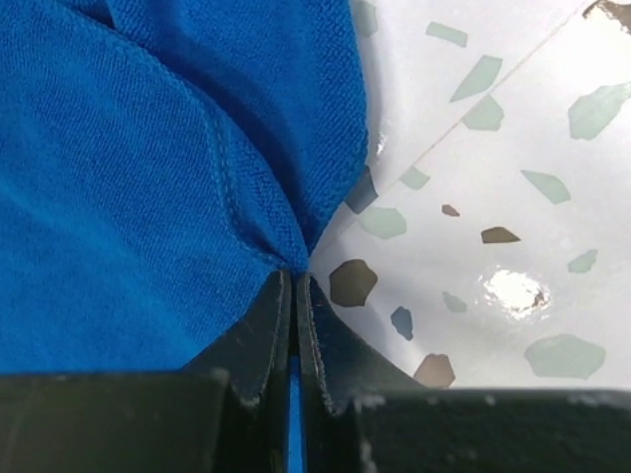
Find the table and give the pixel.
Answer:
[556, 161]

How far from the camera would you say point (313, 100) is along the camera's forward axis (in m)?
0.14

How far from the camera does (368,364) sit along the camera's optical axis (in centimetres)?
8.5

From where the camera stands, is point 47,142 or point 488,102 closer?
point 488,102

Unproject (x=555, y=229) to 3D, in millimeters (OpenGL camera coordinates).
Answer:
(65, 2, -143)

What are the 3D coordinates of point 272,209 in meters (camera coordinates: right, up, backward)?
(-0.013, 0.008, -0.154)

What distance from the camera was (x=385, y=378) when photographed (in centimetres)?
3.4

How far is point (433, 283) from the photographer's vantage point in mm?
161

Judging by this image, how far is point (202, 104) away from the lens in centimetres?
15.3

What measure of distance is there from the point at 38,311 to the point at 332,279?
139mm

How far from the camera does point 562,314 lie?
0.499 ft

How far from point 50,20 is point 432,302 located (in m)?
0.15

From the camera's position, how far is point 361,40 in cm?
14.0

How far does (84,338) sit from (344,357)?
0.17 m

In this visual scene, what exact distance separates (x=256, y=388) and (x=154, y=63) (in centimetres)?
11.6

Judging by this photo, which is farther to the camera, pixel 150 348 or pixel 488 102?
pixel 150 348

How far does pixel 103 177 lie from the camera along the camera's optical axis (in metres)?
0.18

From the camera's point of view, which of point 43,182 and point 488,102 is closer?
point 488,102
